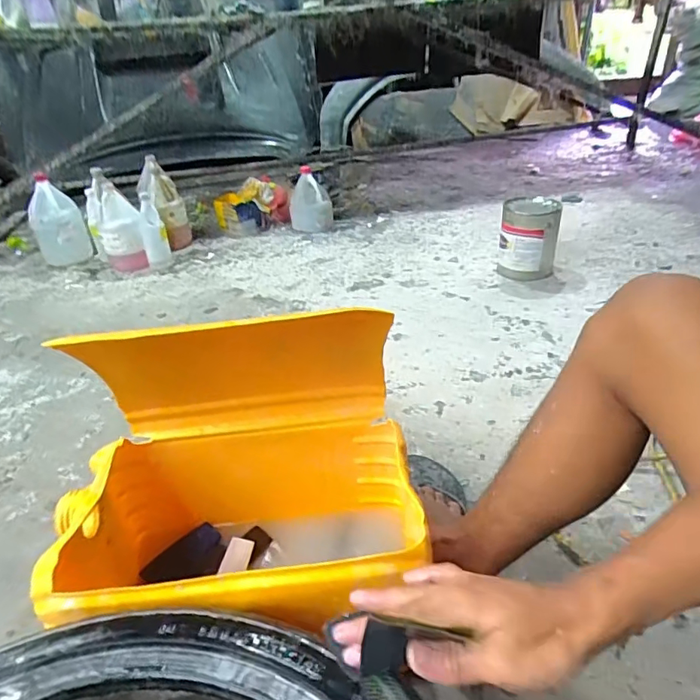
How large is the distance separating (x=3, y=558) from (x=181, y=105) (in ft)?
7.48

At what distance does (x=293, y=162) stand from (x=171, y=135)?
2.320 ft

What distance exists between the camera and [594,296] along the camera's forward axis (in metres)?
1.34

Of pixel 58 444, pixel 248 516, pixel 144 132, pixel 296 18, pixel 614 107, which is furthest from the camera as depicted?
pixel 144 132

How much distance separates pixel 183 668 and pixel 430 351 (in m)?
0.89

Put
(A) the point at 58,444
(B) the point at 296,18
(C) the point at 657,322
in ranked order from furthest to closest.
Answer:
(B) the point at 296,18
(A) the point at 58,444
(C) the point at 657,322

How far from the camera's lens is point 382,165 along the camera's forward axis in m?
2.41

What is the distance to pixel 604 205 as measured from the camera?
1.89m

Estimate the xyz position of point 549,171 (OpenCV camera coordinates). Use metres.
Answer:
(0.942, -0.846, 2.361)

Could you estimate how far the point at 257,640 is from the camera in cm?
40.7

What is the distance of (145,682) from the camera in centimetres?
40.5

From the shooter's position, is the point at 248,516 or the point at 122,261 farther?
the point at 122,261

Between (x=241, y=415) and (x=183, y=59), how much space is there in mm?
2236

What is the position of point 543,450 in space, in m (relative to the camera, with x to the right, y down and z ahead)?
(0.202, 0.105, 0.522)

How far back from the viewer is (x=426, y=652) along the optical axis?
1.046ft

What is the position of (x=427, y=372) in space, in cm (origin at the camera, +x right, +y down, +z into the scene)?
(17.4, 5.0, 112.7)

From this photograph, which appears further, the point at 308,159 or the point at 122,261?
the point at 308,159

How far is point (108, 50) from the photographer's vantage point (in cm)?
233.5

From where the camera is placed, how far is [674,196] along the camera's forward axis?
1.96 metres

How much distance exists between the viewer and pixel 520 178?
7.454ft

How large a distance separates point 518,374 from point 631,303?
65.4 centimetres

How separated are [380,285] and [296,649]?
3.901 ft
